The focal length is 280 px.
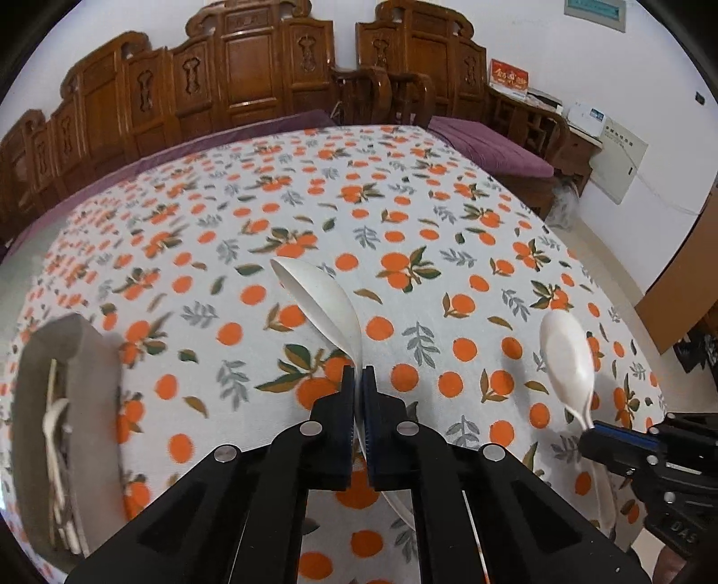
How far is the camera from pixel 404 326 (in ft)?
0.687

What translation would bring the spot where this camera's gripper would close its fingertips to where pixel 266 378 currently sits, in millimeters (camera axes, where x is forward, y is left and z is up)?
(48, 63, -15)

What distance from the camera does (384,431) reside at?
0.261ft

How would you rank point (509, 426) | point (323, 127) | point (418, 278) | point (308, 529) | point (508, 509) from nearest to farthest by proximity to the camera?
point (508, 509)
point (308, 529)
point (509, 426)
point (418, 278)
point (323, 127)

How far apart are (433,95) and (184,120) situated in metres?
0.954

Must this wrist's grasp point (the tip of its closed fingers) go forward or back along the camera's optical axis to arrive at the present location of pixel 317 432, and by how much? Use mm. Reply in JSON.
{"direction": "back", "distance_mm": 53}

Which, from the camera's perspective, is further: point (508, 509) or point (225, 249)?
point (225, 249)

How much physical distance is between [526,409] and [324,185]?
0.332 meters

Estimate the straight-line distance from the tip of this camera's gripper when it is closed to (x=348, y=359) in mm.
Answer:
60

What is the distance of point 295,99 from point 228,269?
1039mm

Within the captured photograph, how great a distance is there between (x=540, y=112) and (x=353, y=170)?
107.7cm

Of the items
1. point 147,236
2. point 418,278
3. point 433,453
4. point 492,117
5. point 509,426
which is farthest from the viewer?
point 492,117

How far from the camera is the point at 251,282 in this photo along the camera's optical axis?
0.229 meters

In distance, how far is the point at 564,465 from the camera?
0.454 feet

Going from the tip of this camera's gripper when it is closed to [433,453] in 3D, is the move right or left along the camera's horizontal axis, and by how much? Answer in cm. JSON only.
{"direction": "right", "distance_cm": 2.1}

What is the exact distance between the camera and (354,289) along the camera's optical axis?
22.9cm

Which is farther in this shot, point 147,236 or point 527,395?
point 147,236

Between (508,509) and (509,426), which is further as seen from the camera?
(509,426)

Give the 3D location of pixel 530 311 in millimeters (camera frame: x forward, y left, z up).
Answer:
(226, -163, -6)

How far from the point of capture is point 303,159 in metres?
0.389

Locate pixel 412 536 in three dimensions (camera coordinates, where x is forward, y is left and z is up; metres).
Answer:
(0.119, -0.032, -0.136)

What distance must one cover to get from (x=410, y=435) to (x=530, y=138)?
4.481 ft

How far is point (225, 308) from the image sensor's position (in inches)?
8.29

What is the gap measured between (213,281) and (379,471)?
223 millimetres

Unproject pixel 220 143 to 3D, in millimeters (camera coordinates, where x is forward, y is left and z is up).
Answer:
(749, 478, 562)

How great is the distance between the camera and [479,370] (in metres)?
0.189

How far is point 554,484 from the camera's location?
130 mm
